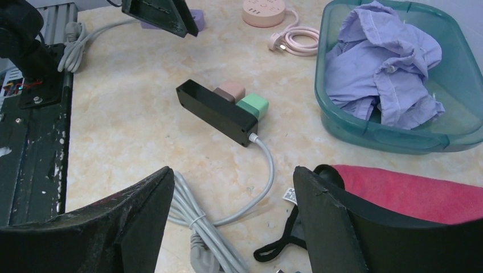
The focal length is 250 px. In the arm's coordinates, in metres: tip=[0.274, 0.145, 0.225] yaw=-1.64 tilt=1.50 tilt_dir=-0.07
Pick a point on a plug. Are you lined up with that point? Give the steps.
Plug: at (200, 261)
Spot straight below the gripper: (235, 249)
Gap right in the picture ~ -0.042 m
Gap up in the picture ~ -0.019 m
Picture right, in the arm's axes = (cos(yaw), sin(yaw)) = (cos(-1.64), sin(-1.64)) = (-0.069, -0.998)
Picture up, in the arm's axes = (-sin(yaw), cos(yaw)) = (0.998, -0.069)
Move = gap right * picture right + gap up * picture up = -0.042 * (-0.069, -0.998) + (-0.019) * (0.998, -0.069) = (-0.016, 0.043) m
Target = tip + move = (0.274, 0.145) + (-0.016, 0.043) = (0.258, 0.188) m
Length of the move = sqrt((-0.016)**2 + 0.043**2) = 0.046 m
Lined up (within 0.02 m)? 0.046 >= 0.02, so no
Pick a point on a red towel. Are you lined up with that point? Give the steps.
Red towel: at (439, 201)
Spot straight below the gripper: (235, 249)
Gap right in the picture ~ 0.281 m
Gap up in the picture ~ 0.057 m
Picture right, in the arm's axes = (cos(yaw), sin(yaw)) = (cos(-1.64), sin(-1.64)) = (-0.069, -0.998)
Picture up, in the arm's axes = (-sin(yaw), cos(yaw)) = (0.998, -0.069)
Move = gap right * picture right + gap up * picture up = 0.281 * (-0.069, -0.998) + 0.057 * (0.998, -0.069) = (0.037, -0.284) m
Target = tip + move = (0.274, 0.145) + (0.037, -0.284) = (0.311, -0.139) m
Length of the move = sqrt(0.037**2 + (-0.284)**2) = 0.286 m
Lined up (within 0.02 m)? 0.286 >= 0.02, so no
